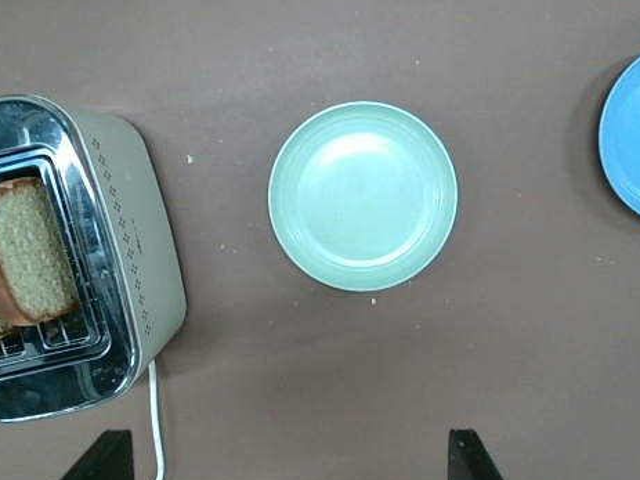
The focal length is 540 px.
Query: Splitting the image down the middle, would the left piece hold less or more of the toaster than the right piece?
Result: More.
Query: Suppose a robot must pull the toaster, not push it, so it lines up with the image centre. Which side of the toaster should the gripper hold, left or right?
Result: Right.
